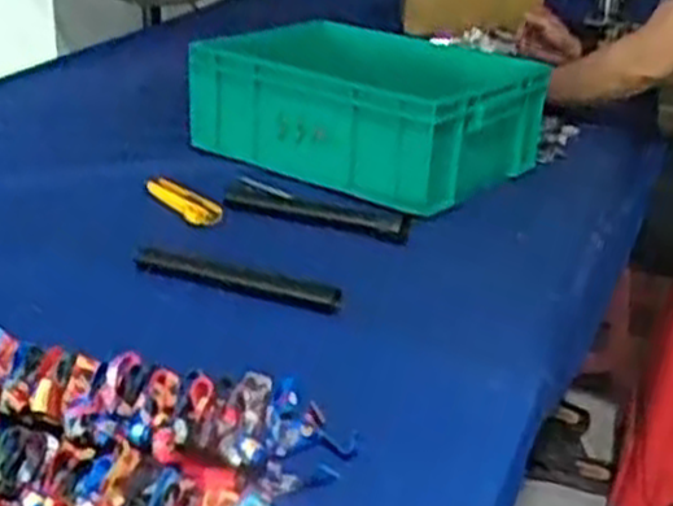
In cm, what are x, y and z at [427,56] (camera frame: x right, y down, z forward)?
(11.9, -25.7, 133.6)

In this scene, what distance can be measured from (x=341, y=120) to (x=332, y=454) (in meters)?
0.57

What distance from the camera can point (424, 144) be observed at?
1191 millimetres

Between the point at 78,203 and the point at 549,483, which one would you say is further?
the point at 549,483

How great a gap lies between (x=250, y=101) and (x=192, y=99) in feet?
0.33

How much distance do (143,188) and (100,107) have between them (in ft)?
0.67

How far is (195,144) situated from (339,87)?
22.7 cm

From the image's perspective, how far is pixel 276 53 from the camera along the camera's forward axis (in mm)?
1313

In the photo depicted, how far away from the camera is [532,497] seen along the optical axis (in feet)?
6.15

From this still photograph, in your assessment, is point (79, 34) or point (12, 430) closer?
point (12, 430)

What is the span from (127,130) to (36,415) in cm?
66.9

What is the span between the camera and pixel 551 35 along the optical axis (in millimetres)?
1757

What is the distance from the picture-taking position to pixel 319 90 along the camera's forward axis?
49.88 inches

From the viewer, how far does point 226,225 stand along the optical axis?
1.20 meters

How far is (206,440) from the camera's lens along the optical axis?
0.72 meters

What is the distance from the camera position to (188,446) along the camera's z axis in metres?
0.72

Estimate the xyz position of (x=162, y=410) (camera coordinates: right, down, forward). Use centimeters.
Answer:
(-13.2, 11.9, 77.3)

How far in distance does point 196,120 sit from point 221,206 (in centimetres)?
20.0

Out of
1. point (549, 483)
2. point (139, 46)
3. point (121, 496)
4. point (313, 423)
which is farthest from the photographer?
point (549, 483)

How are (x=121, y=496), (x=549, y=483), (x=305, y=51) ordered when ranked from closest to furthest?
(x=121, y=496) < (x=305, y=51) < (x=549, y=483)

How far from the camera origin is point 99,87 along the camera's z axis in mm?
1418

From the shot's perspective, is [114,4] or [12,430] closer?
[12,430]

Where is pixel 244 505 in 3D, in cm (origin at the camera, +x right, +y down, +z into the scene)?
(-5.8, 16.0, 64.6)
